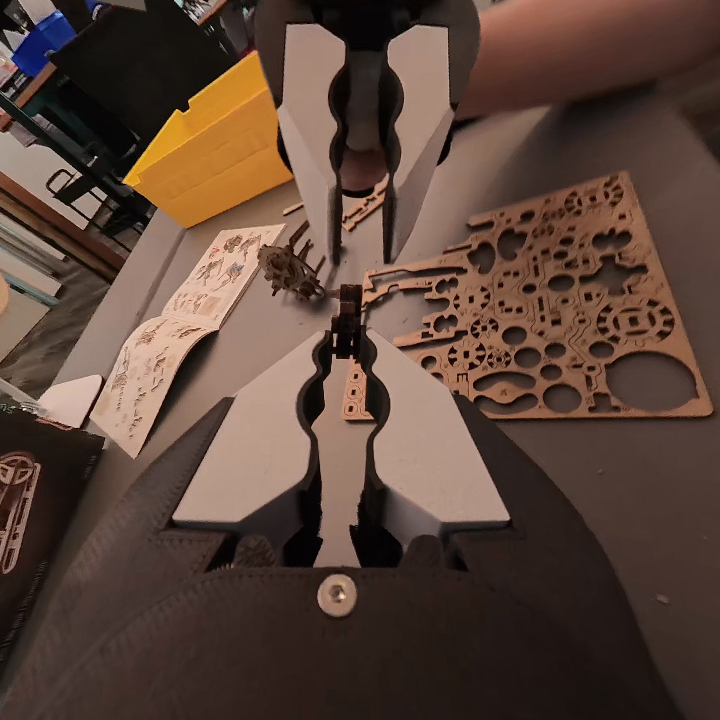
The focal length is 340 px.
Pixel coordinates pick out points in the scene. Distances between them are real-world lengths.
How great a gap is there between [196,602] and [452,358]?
0.187m

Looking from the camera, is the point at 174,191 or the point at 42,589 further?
the point at 174,191

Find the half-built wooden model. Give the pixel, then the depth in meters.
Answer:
(290, 278), 0.298 meters

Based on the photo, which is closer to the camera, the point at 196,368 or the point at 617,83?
the point at 617,83

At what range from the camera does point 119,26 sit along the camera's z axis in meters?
0.858

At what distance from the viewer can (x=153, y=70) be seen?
0.907 meters

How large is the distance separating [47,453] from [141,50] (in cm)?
113.5

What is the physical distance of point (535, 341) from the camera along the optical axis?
19.4cm

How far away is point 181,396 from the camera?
12.90 inches

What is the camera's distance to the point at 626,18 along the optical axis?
0.725 feet

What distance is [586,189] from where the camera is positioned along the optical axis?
0.230m

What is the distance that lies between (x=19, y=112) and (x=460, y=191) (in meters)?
2.052

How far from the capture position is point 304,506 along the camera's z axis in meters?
0.072

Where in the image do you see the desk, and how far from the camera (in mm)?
(597, 503), 149 mm

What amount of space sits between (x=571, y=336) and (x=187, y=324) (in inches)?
14.87

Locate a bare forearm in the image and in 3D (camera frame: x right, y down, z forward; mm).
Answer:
(597, 48), at (158, -207, 231)

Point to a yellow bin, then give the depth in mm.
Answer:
(212, 157), 438 mm

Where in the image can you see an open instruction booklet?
(191, 321)

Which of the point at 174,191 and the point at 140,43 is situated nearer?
the point at 174,191

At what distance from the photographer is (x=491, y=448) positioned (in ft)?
0.262

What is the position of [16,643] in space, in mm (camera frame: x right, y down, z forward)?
(-277, 229, 259)

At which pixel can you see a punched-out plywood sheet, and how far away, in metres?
(554, 308), 0.199 metres

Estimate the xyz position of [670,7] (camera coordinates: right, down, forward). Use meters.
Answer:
(0.192, -0.219, 0.217)
